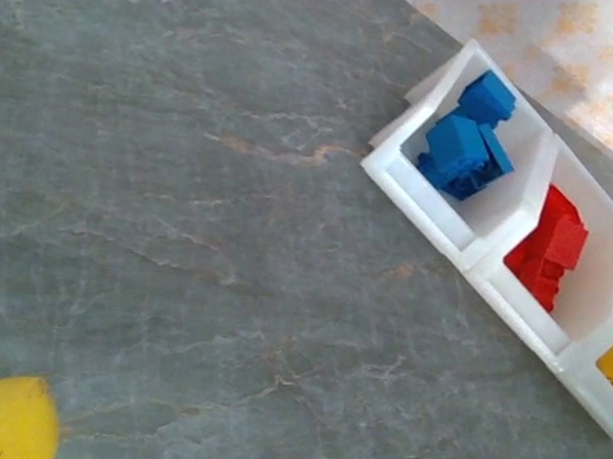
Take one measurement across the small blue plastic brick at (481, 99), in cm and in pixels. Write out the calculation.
Real size ≈ 4.5 cm
Edge pixels: (469, 84), (500, 121)
Size in the image = √((500 - 469)² + (121 - 84)²) = 48 px
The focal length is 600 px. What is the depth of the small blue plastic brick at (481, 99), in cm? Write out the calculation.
Distance = focal length × real size / size in the image = 600 × 4.5 / 48 = 56.2 cm
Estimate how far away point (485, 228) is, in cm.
47.7
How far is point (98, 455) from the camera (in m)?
0.280
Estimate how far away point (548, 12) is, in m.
0.710
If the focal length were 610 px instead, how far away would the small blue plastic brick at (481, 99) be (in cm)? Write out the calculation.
Distance = focal length × real size / size in the image = 610 × 4.5 / 48 = 57.2 cm
